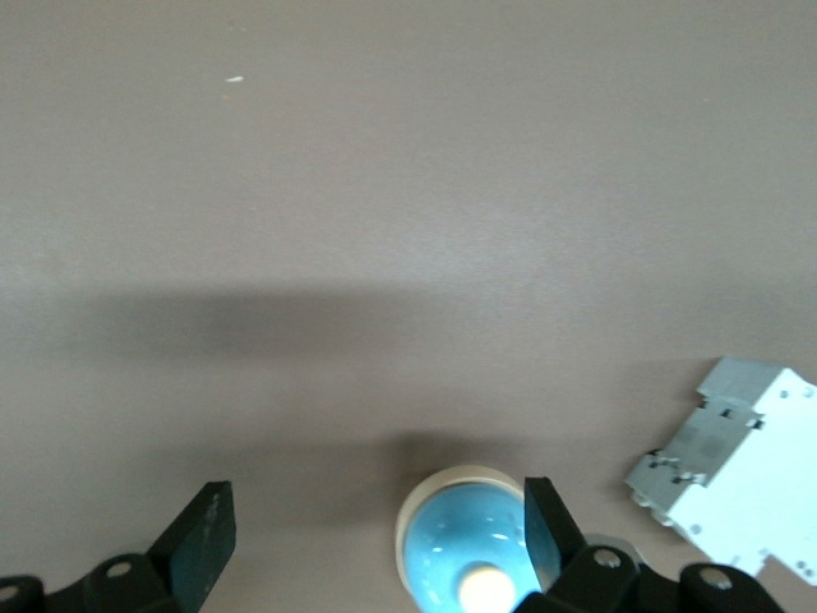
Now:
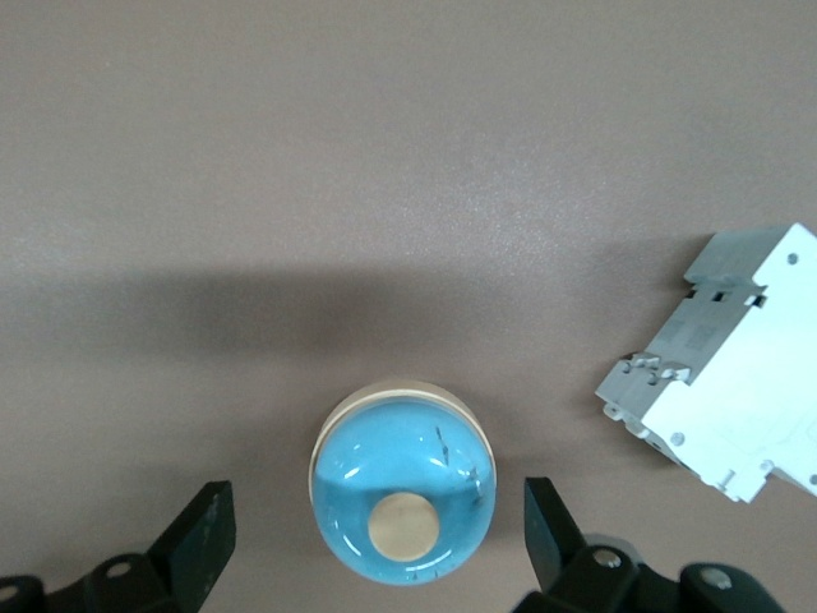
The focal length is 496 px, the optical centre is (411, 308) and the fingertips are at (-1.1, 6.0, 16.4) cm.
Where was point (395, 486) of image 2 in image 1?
[477, 559]
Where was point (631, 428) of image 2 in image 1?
[657, 517]
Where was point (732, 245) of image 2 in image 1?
[736, 373]
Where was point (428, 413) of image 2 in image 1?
[495, 497]
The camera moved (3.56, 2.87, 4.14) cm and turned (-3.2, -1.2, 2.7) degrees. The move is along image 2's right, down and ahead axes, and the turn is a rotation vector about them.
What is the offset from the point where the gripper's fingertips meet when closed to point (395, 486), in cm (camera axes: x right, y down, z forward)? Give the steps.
Match in image 1: (477, 559)
Lens distortion: small
Corrected for the turn = (477, 559) rotated by (3.2, 1.2, -2.7) degrees = (497, 522)
Parallax in x = 497 - 395 = 102 px
Pixels from centre = 497 - 411 = 86 px
Depth = (focal length · move right - pixels from centre · move ahead) / parallax = (496 · 3.56 - 86 · 4.14) / 102 = (1765.76 - 356.04) / 102 = 1409.72 / 102 = 13.8 cm
Right of the camera = (x - centre x) · depth / focal length = (395 - 411) · 13.8 / 496 = -0.4 cm
Down from the camera = (y - centre y) · depth / focal length = (486 - 308) · 13.8 / 496 = 5.0 cm
From the fingertips = (right, down, depth) - fingertips = (-0.4, 5.0, 13.8) - (-1.1, 6.0, 16.4) = (0.7, -1.0, -2.6) cm
Between the fingers? maybe
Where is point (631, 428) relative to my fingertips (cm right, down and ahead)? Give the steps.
Match in image 1: (657, 517)
Lens distortion: small
Corrected for the turn = (657, 517) rotated by (3.2, 1.2, -2.7) degrees = (674, 475)
Parallax in y = 475 - 428 = 47 px
Pixels from centre = 475 - 308 = 167 px
Depth = (focal length · move down - pixels from centre · move ahead) / parallax = (496 · 2.87 - 167 · 4.14) / 47 = (1423.52 - 691.38) / 47 = 732.14 / 47 = 15.6 cm
Right of the camera = (x - centre x) · depth / focal length = (631 - 411) · 15.6 / 496 = 6.9 cm
Down from the camera = (y - centre y) · depth / focal length = (428 - 308) · 15.6 / 496 = 3.8 cm
From the fingertips = (right, down, depth) - fingertips = (6.9, 3.8, 15.6) - (-1.1, 6.0, 16.4) = (8.0, -2.2, -0.8) cm
Between the fingers? no
